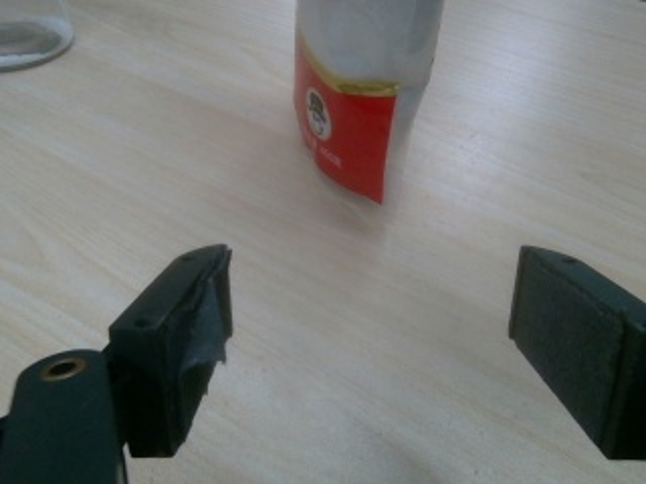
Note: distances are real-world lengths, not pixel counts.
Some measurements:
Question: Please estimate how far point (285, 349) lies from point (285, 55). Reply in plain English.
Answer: Point (285, 349) and point (285, 55) sit about 23 centimeters from each other.

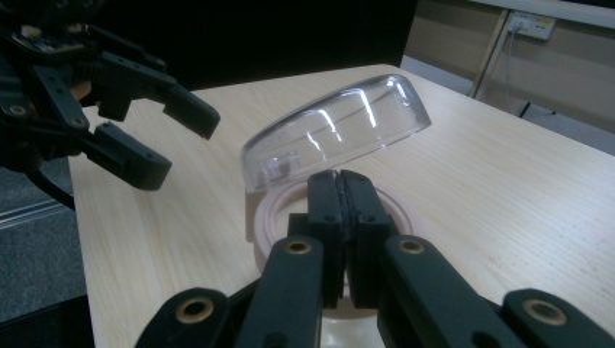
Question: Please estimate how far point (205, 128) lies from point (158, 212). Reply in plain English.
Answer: Point (205, 128) and point (158, 212) sit about 9 centimeters from each other.

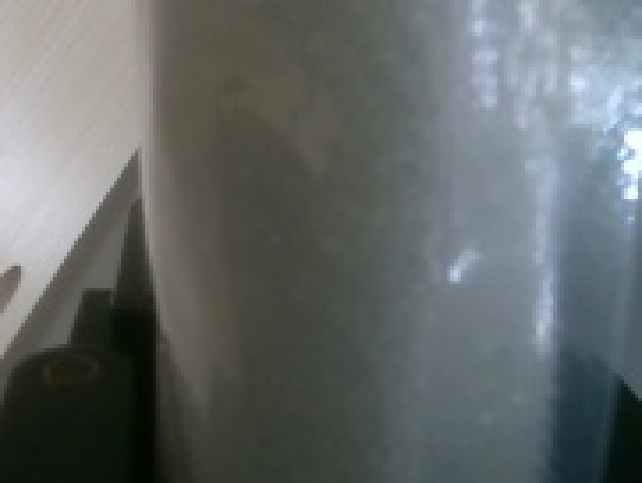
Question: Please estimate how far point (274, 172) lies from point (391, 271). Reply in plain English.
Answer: Point (274, 172) and point (391, 271) sit about 1 centimeter from each other.

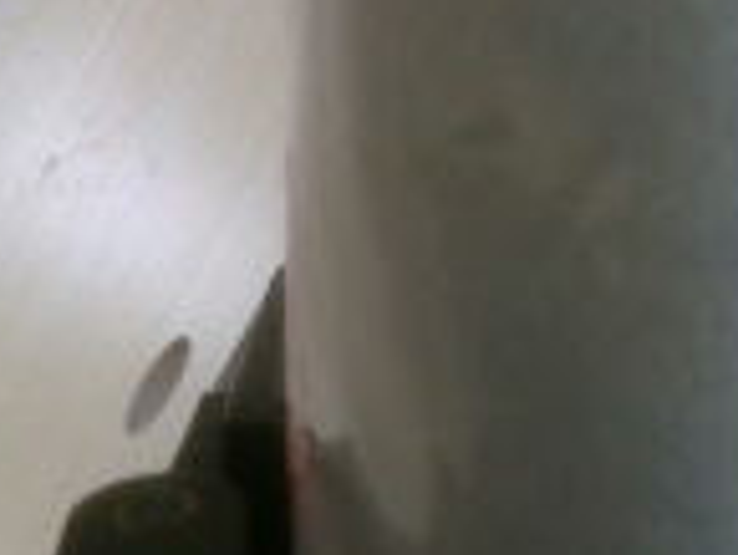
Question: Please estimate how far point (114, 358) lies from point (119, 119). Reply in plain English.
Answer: Point (114, 358) and point (119, 119) sit about 14 centimeters from each other.

